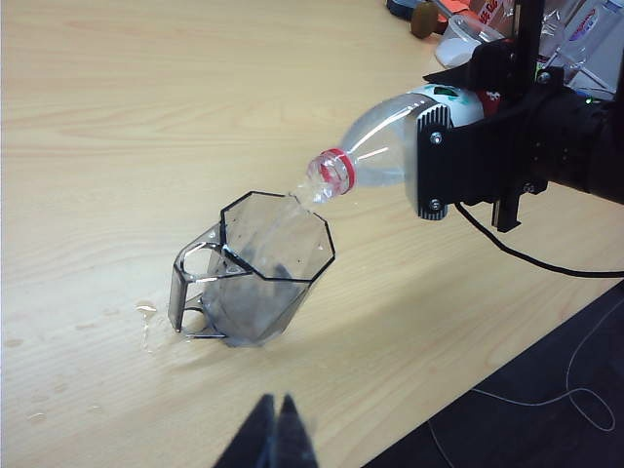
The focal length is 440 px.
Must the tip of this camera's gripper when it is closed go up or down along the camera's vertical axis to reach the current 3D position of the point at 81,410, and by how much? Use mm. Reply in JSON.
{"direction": "down", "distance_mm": 71}

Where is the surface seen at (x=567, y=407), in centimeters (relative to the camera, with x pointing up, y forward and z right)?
(-57.5, 148.6, 82.8)

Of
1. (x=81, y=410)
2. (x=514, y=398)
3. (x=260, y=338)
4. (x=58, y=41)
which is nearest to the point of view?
(x=81, y=410)

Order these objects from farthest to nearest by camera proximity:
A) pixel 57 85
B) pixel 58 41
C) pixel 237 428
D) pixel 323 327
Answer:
pixel 58 41, pixel 57 85, pixel 323 327, pixel 237 428

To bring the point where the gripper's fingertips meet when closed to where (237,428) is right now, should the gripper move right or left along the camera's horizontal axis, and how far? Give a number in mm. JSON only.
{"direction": "left", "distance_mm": 47}

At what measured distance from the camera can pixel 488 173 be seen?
30.0 cm

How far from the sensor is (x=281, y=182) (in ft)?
1.615

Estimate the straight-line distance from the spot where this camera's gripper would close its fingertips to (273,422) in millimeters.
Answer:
3

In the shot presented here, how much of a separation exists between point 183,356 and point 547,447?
1.408 m

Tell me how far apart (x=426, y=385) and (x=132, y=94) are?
0.431 m

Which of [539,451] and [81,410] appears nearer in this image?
[81,410]

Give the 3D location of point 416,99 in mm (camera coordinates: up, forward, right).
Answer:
(91, 298, 65)

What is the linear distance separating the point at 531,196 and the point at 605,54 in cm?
60.5

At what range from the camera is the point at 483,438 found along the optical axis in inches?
50.67

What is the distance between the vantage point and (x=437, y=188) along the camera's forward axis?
29.8cm

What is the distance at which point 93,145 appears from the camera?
0.423 m

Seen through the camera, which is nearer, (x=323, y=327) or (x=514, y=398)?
(x=323, y=327)

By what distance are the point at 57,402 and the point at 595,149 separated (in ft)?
1.167

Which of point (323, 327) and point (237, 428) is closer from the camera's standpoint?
point (237, 428)

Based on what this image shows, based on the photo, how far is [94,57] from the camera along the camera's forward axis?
1.681 ft

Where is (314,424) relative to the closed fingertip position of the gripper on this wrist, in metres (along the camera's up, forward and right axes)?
(-0.101, 0.230, 0.005)

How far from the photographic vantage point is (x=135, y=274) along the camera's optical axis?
350mm

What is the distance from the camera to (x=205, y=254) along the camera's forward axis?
37.5 cm

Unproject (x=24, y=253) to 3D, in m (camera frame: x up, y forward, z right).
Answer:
(-0.014, 0.328, -0.218)

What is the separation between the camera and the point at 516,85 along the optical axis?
0.294 meters

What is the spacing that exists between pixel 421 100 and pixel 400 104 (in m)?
0.015

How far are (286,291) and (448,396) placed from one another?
199 millimetres
